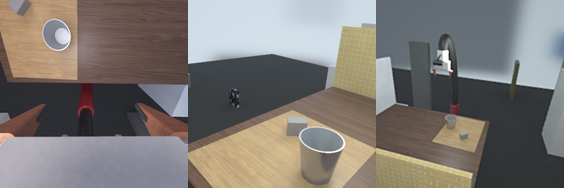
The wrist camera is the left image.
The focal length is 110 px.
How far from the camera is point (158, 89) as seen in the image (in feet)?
3.57

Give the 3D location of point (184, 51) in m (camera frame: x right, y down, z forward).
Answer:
(0.382, -0.181, 0.474)

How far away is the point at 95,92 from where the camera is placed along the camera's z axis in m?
1.55

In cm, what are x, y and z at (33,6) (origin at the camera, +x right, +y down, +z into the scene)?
(-21.6, -31.3, 37.7)

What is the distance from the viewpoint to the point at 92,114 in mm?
580

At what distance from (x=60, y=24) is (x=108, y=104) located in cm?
138.4

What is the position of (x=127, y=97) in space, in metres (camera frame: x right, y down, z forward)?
(0.496, 0.045, 1.610)

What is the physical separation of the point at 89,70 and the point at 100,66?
0.05 meters

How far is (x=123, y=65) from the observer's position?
489 mm

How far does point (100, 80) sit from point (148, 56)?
227 millimetres

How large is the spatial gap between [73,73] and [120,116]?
4.761ft

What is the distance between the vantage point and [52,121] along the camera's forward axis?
5.777ft

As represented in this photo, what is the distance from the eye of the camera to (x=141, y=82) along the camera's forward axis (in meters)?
0.53

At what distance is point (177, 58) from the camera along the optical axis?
486 millimetres

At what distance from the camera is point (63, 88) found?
150.7 centimetres

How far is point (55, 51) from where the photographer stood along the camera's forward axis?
1.468 feet
